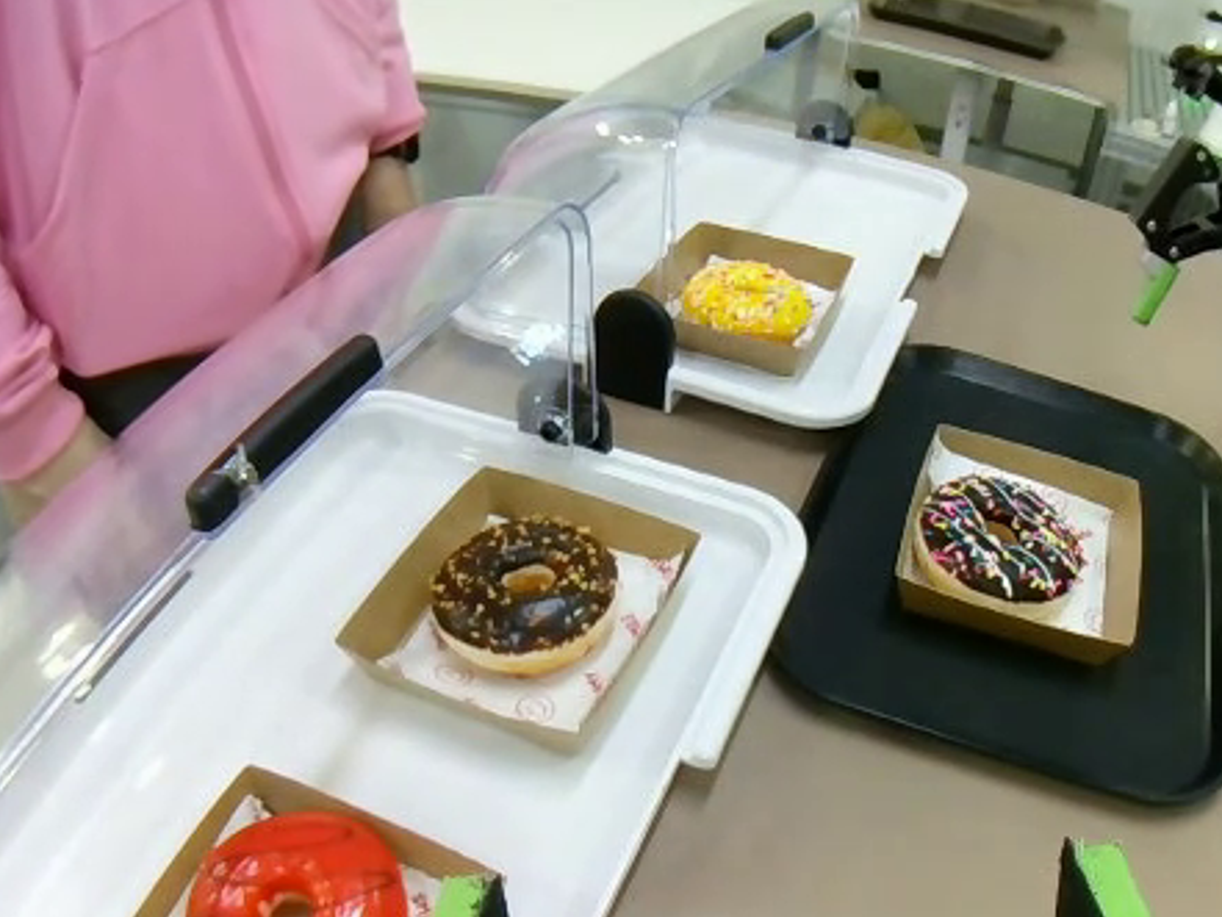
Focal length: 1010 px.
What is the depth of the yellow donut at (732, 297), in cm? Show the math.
Real size ≈ 8.8 cm
Opposite edges: (686, 290), (810, 308)
Size in pixels = sqrt((810 - 686)^2 + (308 - 290)^2) = 125 px
Depth = focal length * real size / size in pixels = 1010 * 8.8 / 125 = 71.1 cm
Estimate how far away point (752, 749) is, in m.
0.470
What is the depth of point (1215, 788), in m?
0.462
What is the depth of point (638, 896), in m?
0.413
